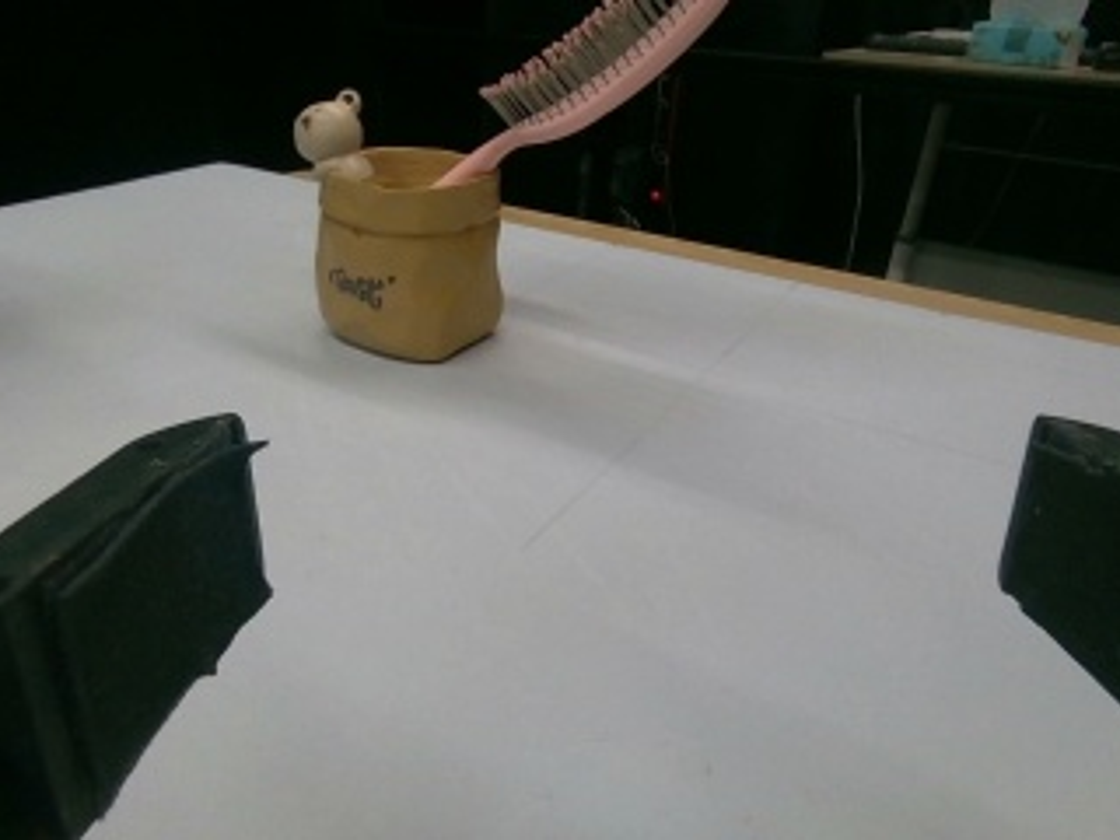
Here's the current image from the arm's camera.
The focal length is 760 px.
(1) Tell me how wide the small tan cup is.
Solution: approx. 7.7 centimeters
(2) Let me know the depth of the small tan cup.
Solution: approx. 30.4 centimeters
